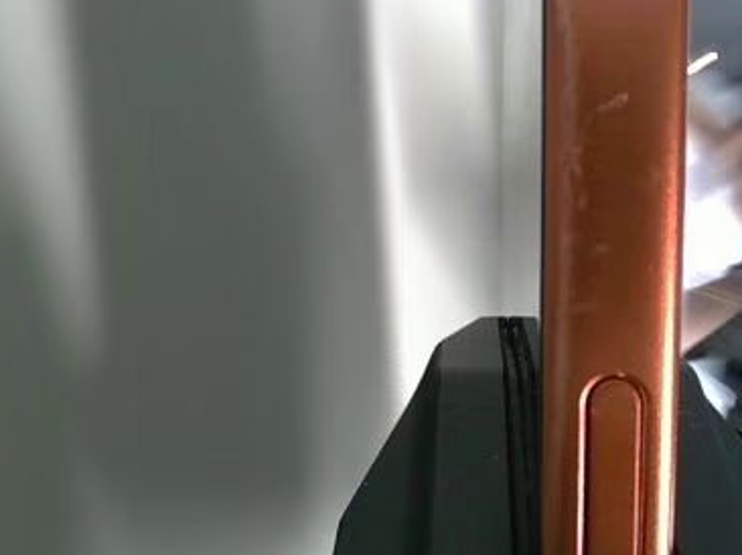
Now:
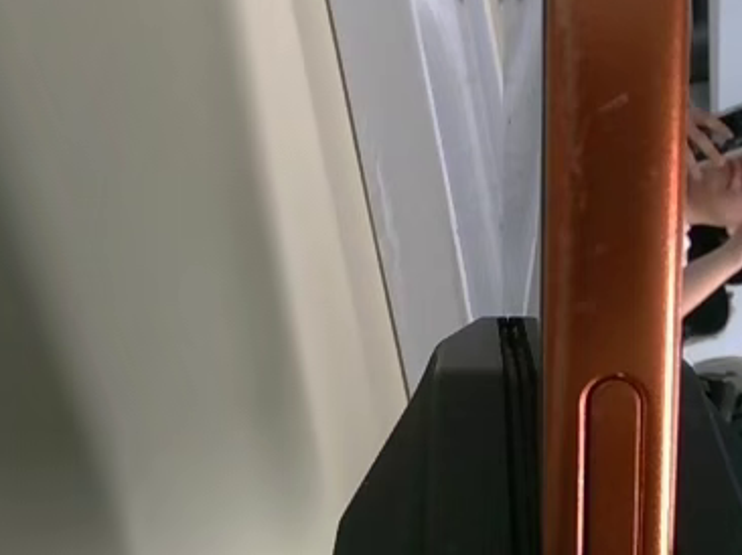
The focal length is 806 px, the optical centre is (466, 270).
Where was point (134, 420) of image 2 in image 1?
hidden
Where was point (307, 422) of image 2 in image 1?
hidden
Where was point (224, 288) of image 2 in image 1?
hidden
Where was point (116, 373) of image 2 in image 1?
hidden
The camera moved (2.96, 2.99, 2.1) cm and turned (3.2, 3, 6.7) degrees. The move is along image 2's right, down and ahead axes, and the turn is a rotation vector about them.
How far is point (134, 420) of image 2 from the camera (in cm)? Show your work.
In image 1: hidden, so can't triangulate
Estimated depth ≈ 11.2 cm
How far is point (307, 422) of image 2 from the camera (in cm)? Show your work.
In image 1: hidden, so can't triangulate
Estimated depth ≈ 15.9 cm
